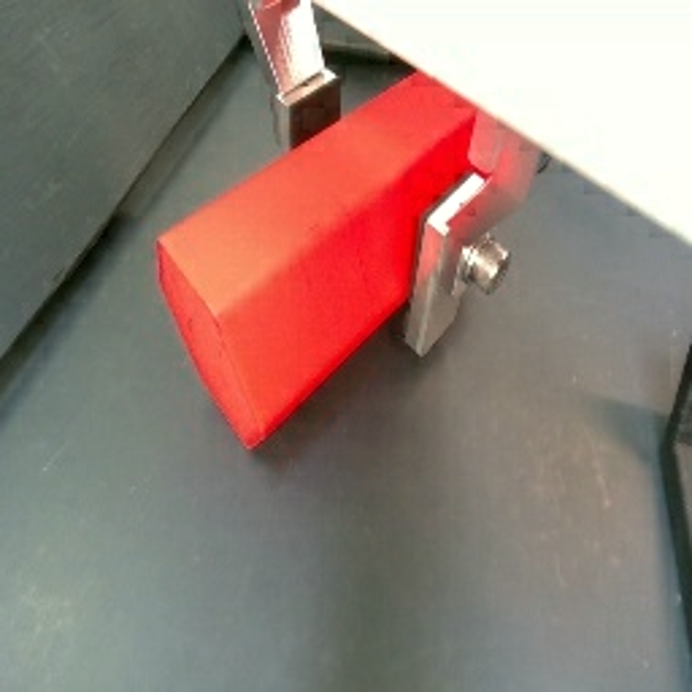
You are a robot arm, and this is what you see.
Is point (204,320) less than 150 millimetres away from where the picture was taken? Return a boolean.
True
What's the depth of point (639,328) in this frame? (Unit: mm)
I'd estimate 151 millimetres.
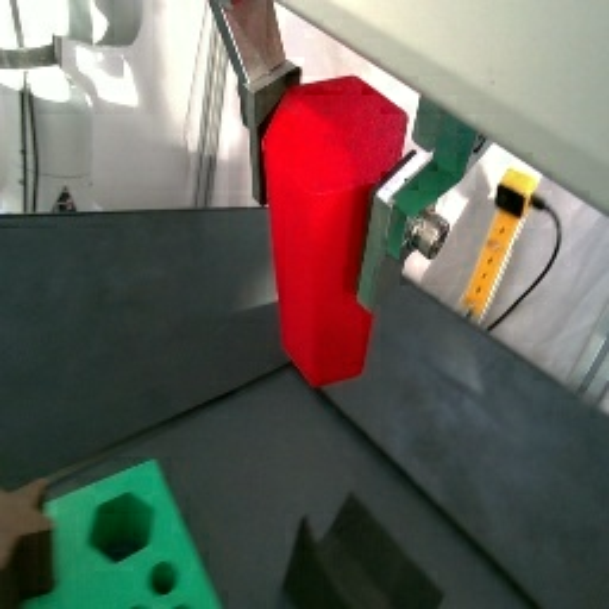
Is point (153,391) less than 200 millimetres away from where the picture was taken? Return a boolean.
False
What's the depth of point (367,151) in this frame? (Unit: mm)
I'd estimate 124 millimetres.
